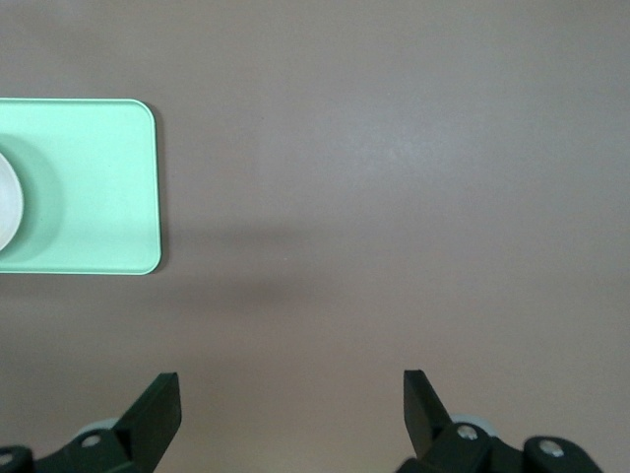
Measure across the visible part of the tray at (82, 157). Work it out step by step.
True size ≈ 26.7 cm
Edge pixels: (80, 100), (80, 273)
Size in pixels = 273 - 100 = 173 px
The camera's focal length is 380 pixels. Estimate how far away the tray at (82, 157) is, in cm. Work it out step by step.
Distance from the camera = focal length · true size / size in pixels = 380 · 26.7 / 173 = 58.6 cm
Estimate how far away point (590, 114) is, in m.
0.555
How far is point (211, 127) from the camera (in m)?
0.571
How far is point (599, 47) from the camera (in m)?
0.542
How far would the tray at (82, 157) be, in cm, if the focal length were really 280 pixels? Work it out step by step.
Distance from the camera = focal length · true size / size in pixels = 280 · 26.7 / 173 = 43.2 cm
